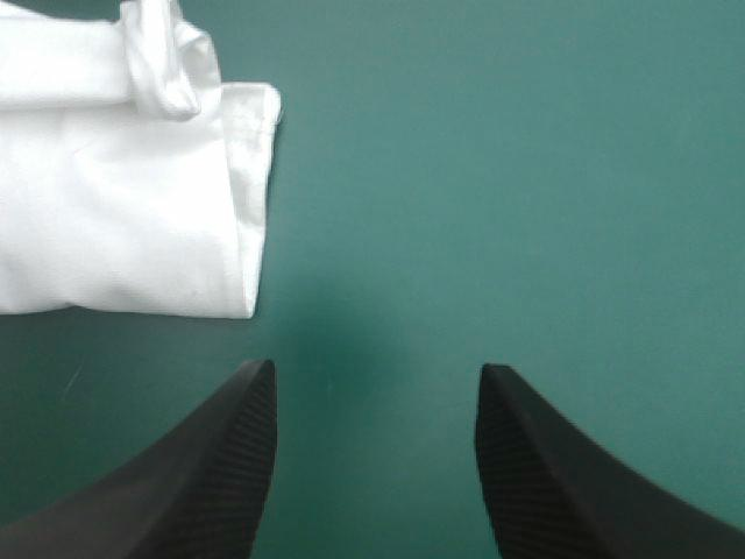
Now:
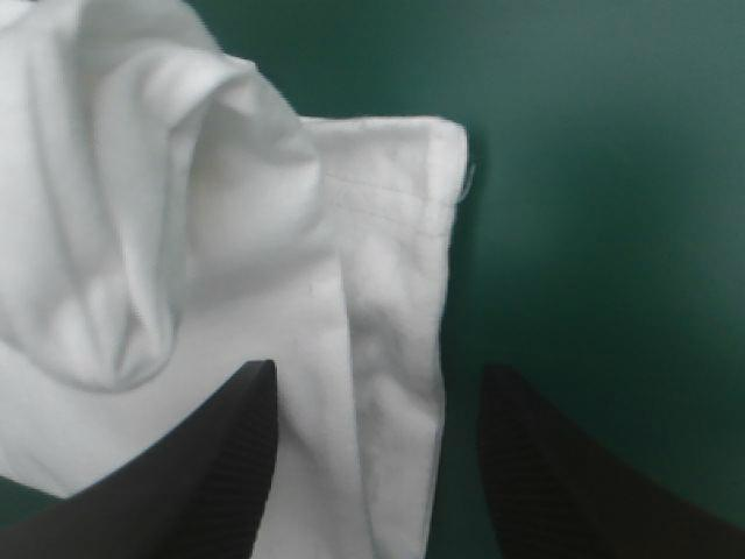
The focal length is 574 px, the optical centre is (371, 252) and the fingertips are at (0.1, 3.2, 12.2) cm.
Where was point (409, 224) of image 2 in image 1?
[253, 131]
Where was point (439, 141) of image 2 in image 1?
[268, 94]
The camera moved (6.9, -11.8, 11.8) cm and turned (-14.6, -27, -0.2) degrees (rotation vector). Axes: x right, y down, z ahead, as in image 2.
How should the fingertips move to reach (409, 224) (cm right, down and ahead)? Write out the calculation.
Match in image 1: (253, 131)
Lens distortion: small
With the camera's turn undone = (253, 131) rotated by (14.6, 27, 0.2) degrees = (533, -40)
Parallax in y = -40 − 224 = -264 px
Pixels from centre = -40 − 252 = -292 px
Depth = (focal length × move down − pixels from centre × move ahead) ÷ parallax = (574 × (-11.8) − (-292) × 11.8) ÷ (-264) = (-6773.2 − (-3445.6)) ÷ (-264) = -3327.6 ÷ (-264) = 12.6 cm
Right of the camera = (x − centre x) × depth ÷ focal length = (409 − 371) × 12.6 ÷ 574 = 0.8 cm
Down from the camera = (y − centre y) × depth ÷ focal length = (224 − 252) × 12.6 ÷ 574 = -0.6 cm
Offset = (right, down, depth) − fingertips = (0.8, -0.6, 12.6) − (0.1, 3.2, 12.2) = (0.7, -3.8, 0.4) cm
Between the fingers? no
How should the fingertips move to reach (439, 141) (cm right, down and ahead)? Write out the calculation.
Match in image 1: (268, 94)
Lens distortion: small
With the camera's turn undone = (268, 94) rotated by (14.6, 27, 0.2) degrees = (551, -90)
Parallax in y = -90 − 141 = -231 px
Pixels from centre = -90 − 252 = -342 px
Depth = (focal length × move down − pixels from centre × move ahead) ÷ parallax = (574 × (-11.8) − (-342) × 11.8) ÷ (-231) = (-6773.2 − (-4035.6)) ÷ (-231) = -2737.6 ÷ (-231) = 11.9 cm
Right of the camera = (x − centre x) × depth ÷ focal length = (439 − 371) × 11.9 ÷ 574 = 1.4 cm
Down from the camera = (y − centre y) × depth ÷ focal length = (141 − 252) × 11.9 ÷ 574 = -2.3 cm
Offset = (right, down, depth) − fingertips = (1.4, -2.3, 11.9) − (0.1, 3.2, 12.2) = (1.3, -5.5, -0.3) cm
Between the fingers? no
